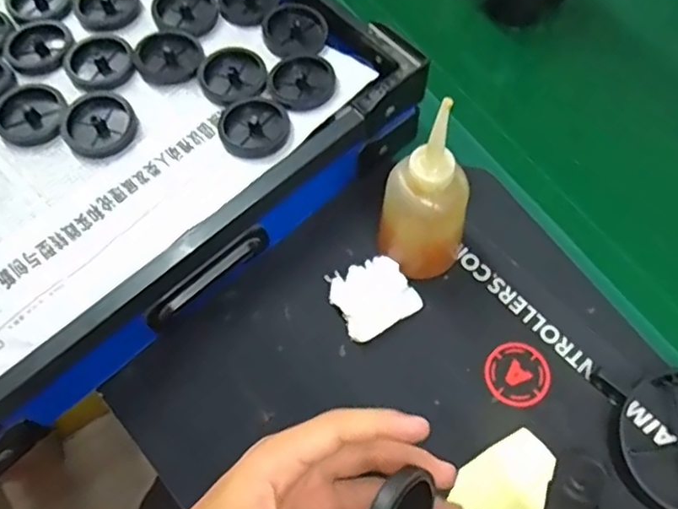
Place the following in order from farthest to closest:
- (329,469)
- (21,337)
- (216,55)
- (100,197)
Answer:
(216,55), (100,197), (21,337), (329,469)

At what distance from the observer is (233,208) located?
432 mm

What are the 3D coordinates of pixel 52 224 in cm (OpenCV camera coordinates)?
(-21.0, -2.1, 46.1)

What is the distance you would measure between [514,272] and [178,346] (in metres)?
0.273

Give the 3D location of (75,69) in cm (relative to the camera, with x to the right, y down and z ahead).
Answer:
(-21.9, -15.4, 52.6)

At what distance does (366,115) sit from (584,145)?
36.7cm

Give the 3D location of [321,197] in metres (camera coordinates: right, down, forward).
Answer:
(-0.014, -0.047, 0.508)

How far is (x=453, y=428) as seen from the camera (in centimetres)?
42.0

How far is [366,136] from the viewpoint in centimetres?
47.8

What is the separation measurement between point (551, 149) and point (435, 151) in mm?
389

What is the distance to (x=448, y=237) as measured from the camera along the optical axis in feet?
1.441

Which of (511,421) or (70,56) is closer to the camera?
(511,421)

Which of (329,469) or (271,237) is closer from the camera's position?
(329,469)

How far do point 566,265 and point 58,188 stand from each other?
15.98 inches

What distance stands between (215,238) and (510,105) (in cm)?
43.8

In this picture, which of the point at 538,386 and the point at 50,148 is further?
the point at 50,148

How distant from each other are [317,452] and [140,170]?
0.923ft

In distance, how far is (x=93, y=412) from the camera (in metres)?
1.303

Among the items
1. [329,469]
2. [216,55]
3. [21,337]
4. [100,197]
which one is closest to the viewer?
[329,469]

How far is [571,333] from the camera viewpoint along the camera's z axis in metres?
0.454

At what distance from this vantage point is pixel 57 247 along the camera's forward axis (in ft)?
1.481

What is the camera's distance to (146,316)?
43.6 cm

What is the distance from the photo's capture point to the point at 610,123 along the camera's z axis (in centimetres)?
69.5
